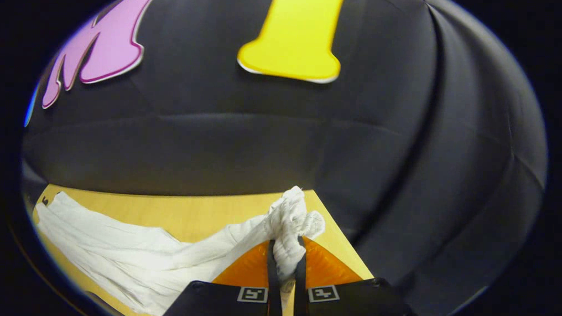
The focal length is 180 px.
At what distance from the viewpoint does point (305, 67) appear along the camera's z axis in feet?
0.775

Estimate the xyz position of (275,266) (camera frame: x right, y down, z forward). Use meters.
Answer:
(-0.003, 0.070, 0.084)

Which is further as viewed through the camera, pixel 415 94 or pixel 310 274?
pixel 415 94

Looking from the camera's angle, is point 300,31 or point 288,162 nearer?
point 300,31

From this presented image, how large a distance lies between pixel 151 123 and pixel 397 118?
0.495 meters

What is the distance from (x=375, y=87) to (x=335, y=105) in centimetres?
9.9

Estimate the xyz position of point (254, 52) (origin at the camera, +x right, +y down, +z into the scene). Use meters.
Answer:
(-0.037, -0.169, 0.206)

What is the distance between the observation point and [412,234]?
1.107ft

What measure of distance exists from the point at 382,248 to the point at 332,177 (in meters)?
0.305

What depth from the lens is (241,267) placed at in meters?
0.081

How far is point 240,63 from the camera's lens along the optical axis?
0.213 m

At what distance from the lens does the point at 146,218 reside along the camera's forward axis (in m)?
0.296

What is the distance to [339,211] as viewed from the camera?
0.459 meters

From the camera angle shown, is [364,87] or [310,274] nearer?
[310,274]

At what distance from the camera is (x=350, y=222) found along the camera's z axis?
46.3 cm

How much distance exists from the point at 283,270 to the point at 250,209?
0.299m

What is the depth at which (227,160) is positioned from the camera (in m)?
0.320
